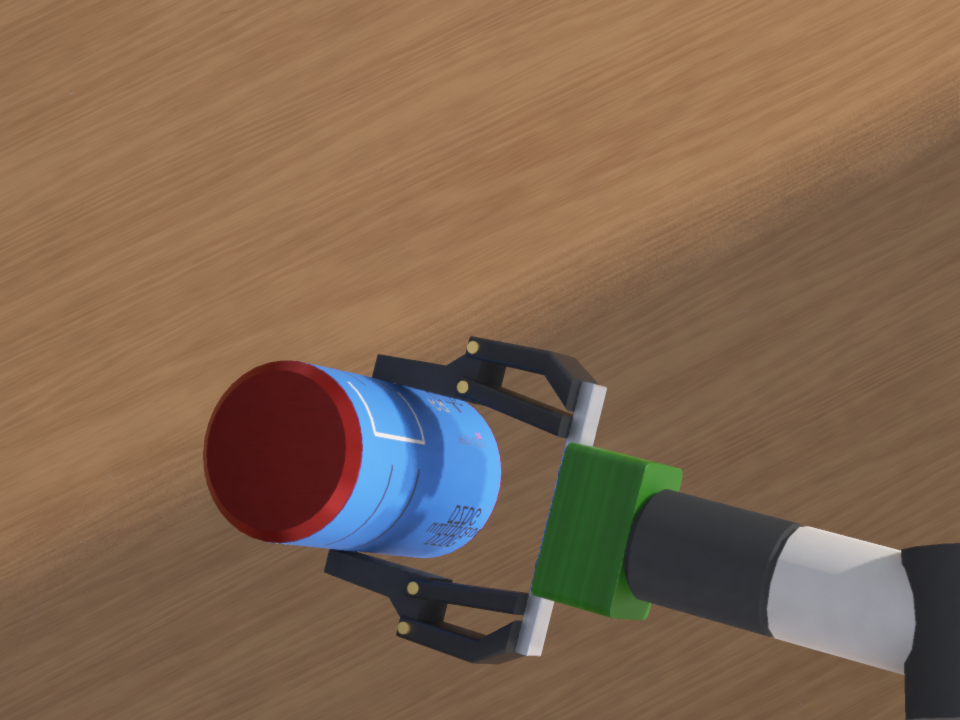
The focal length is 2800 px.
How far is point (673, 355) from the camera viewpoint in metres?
2.095

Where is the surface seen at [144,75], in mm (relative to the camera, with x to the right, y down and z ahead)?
(-254, -216, 2125)

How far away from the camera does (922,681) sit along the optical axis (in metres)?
0.929

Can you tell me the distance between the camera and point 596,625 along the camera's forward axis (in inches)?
81.21

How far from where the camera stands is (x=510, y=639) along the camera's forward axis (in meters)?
1.011

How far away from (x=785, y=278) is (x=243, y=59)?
44.2cm

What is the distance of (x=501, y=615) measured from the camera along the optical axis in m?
2.063

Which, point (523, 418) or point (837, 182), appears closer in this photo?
point (523, 418)

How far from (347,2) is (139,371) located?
1.060 feet

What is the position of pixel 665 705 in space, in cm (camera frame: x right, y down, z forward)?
(13.6, 25.3, 205.4)

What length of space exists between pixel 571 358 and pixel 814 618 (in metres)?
0.142

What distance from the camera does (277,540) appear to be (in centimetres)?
100.5

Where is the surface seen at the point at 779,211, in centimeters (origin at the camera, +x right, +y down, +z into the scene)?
(22.6, -11.2, 211.3)

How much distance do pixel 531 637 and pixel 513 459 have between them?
1.068m

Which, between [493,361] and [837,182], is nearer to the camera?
[493,361]

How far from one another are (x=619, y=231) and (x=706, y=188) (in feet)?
0.242

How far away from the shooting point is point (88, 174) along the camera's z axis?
2.112 meters

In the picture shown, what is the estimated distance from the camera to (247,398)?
1013 millimetres

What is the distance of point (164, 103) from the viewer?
212.2 centimetres

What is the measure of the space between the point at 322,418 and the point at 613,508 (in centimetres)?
10.8
